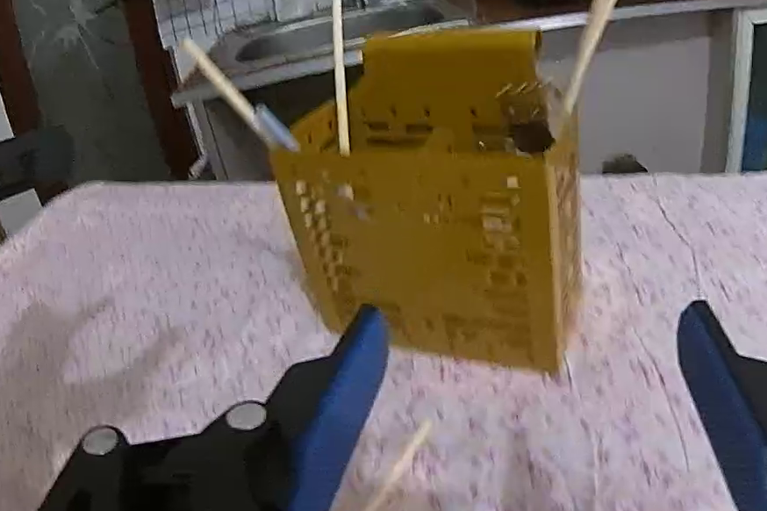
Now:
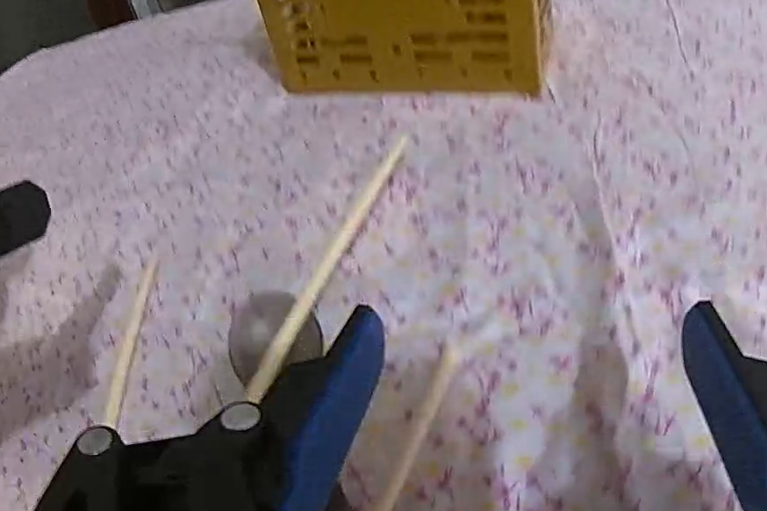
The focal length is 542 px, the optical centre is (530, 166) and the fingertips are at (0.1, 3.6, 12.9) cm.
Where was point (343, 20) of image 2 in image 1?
[379, 288]
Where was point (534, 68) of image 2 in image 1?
[554, 354]
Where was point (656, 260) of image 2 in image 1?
out of view
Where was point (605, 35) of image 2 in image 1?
[630, 306]
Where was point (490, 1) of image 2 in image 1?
[515, 299]
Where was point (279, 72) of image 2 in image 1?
[320, 310]
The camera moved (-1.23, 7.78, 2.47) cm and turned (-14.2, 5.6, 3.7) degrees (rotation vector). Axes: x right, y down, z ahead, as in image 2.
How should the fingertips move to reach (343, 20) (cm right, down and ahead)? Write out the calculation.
Match in image 1: (379, 288)
Lens distortion: too large to triangulate
Depth ≈ 25.9 cm
Right of the camera ≈ -9.6 cm
Down from the camera ≈ -7.5 cm
Offset = (right, down, depth) − fingertips = (-9.6, -7.5, 25.9) − (0.1, 3.6, 12.9) = (-9.7, -11.1, 13.0) cm
Between the fingers? no
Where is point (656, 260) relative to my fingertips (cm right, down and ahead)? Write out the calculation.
Match in image 1: out of view, so can't triangulate
Depth ≈ 19.0 cm
Right of the camera ≈ 4.6 cm
Down from the camera ≈ 3.4 cm
Offset = (right, down, depth) − fingertips = (4.6, 3.4, 19.0) − (0.1, 3.6, 12.9) = (4.5, -0.2, 6.1) cm
Between the fingers? no
